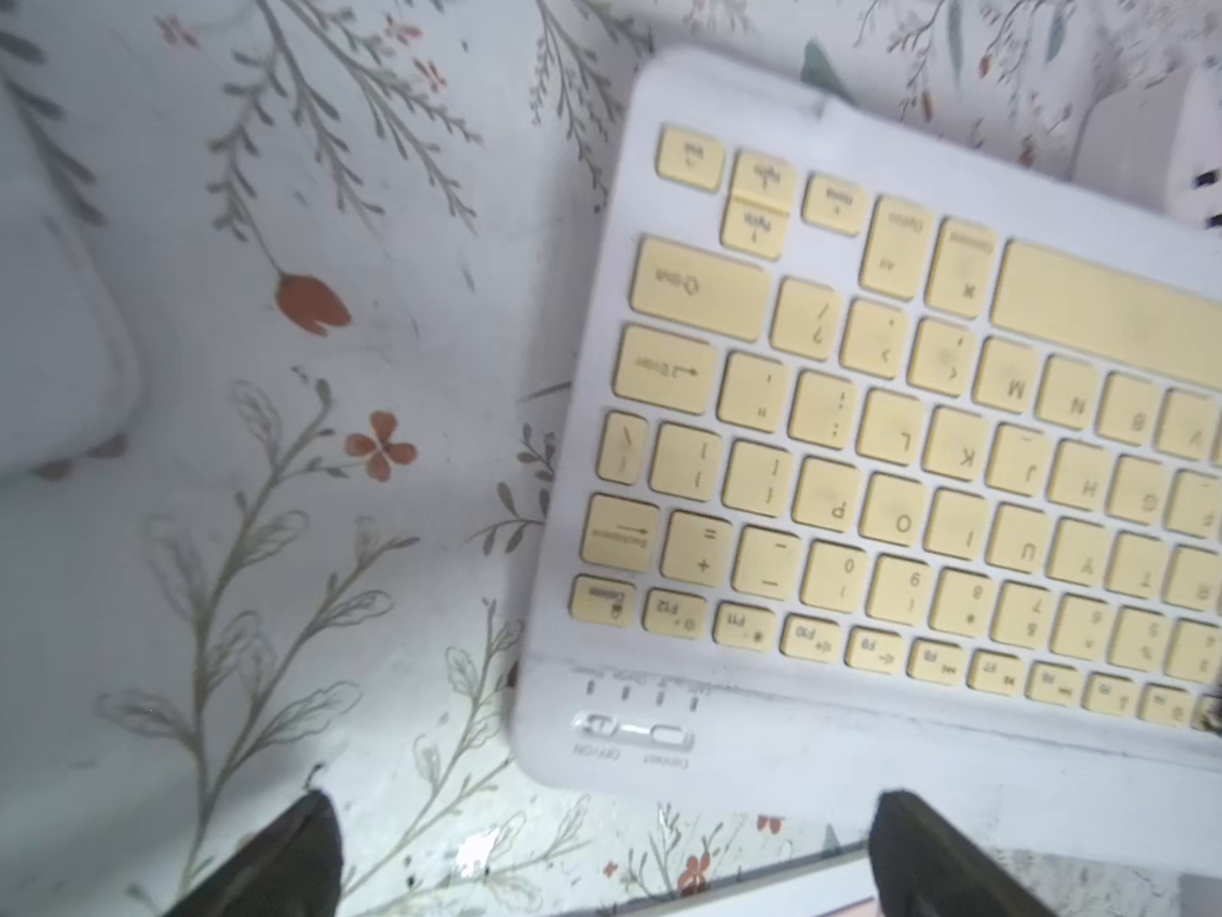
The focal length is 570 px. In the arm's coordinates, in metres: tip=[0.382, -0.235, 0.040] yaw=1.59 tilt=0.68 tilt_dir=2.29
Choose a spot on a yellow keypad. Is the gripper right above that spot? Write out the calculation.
Yellow keypad: at (963, 262)
Spot straight below the gripper: (565, 759)
Offset right in the picture ≈ 0.079 m
Offset up in the picture ≈ 0.098 m
Picture right, in the arm's axes = (cos(yaw), sin(yaw)) = (cos(1.59), sin(1.59)) = (-0.019, 1.000)
Picture up, in the arm's axes = (-sin(yaw), cos(yaw)) = (-1.000, -0.019)
Move = offset right × picture right + offset up × picture up = 0.079 × (-0.019, 1.000) + 0.098 × (-1.000, -0.019) = (-0.100, 0.077) m
Goal = tip + move = (0.382, -0.235) + (-0.100, 0.077) = (0.282, -0.158) m
Distance to move = √((-0.100)² + 0.077²) = 0.126 m
Lined up (within 0.02 m)? 0.126 ≥ 0.02, so no
